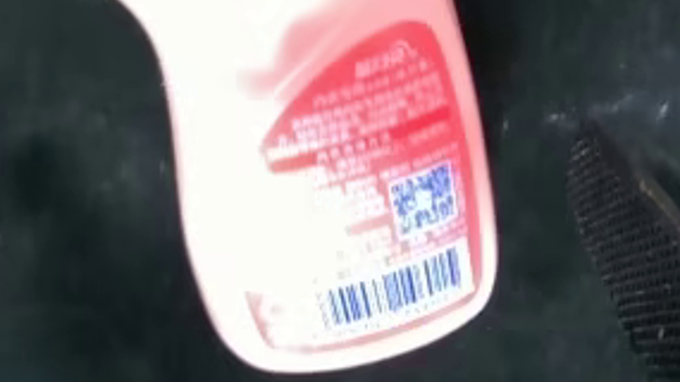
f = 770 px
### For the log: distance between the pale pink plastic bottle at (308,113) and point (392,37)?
Approximately 1.6 centimeters.

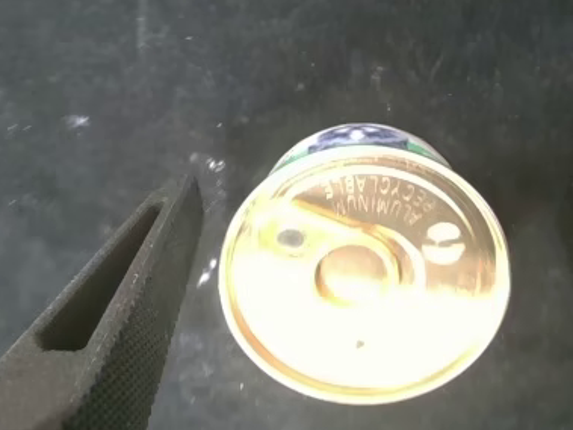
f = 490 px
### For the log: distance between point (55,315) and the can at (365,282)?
Approximately 5.8 centimeters.

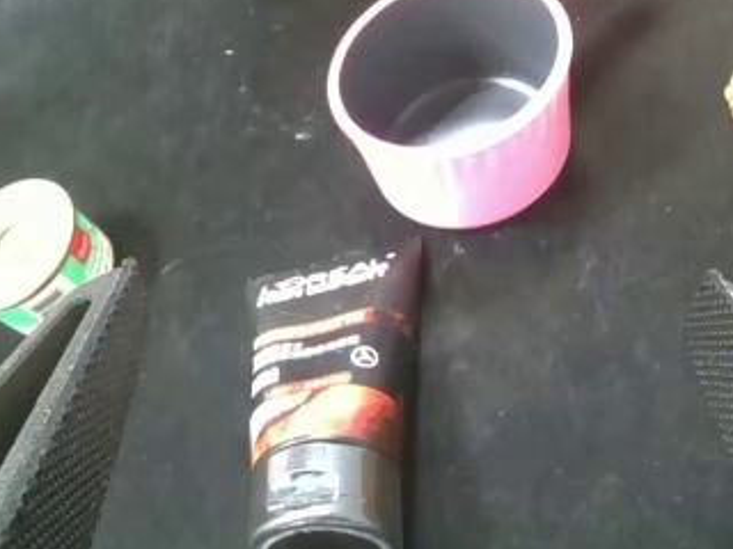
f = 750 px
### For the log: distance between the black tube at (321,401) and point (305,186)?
Approximately 12.7 centimeters.

